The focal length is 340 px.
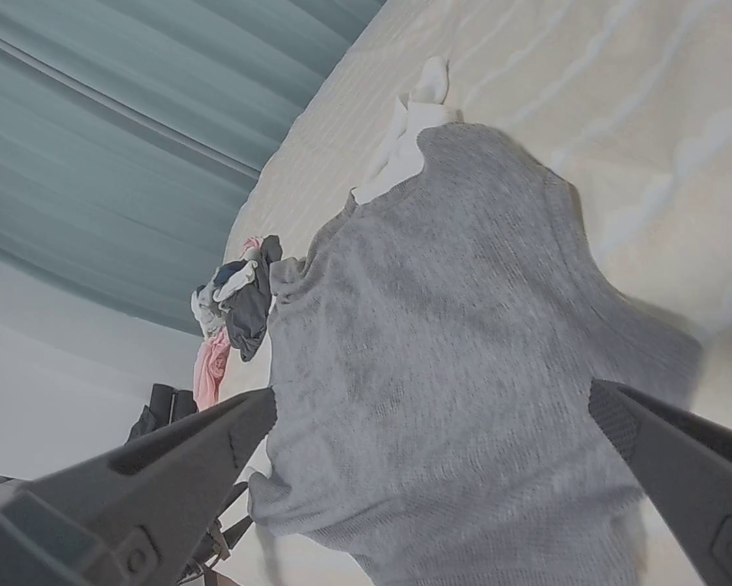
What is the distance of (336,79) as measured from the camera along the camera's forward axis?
982 millimetres

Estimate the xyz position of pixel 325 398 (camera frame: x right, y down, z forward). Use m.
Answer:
(-0.048, 0.122, 0.397)

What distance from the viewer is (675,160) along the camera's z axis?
0.134 metres

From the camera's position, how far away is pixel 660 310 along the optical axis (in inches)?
5.57

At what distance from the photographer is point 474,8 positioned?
1.114ft

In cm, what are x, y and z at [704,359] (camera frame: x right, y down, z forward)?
(16.5, 4.3, 11.7)

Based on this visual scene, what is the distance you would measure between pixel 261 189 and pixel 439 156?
4.058 ft

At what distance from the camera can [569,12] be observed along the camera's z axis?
210mm

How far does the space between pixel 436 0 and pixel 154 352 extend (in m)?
2.749

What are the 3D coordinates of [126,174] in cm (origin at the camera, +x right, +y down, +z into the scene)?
(-129.3, -55.5, 154.5)

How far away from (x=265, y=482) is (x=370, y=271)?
35.8 cm

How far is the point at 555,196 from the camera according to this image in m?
0.207

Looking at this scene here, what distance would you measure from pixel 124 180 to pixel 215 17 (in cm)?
98.0

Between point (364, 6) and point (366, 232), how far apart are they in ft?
4.381

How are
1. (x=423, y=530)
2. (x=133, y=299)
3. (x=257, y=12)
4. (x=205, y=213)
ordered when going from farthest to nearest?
1. (x=133, y=299)
2. (x=205, y=213)
3. (x=257, y=12)
4. (x=423, y=530)

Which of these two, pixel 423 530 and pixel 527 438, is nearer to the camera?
pixel 527 438

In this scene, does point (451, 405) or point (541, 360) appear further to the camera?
point (451, 405)

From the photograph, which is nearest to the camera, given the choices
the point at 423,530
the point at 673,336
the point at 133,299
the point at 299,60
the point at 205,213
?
the point at 673,336

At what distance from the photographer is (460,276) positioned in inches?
10.34

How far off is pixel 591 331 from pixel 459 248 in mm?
128

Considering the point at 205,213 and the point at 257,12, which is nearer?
the point at 257,12

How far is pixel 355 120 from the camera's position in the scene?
651 mm

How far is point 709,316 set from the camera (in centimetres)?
11.7
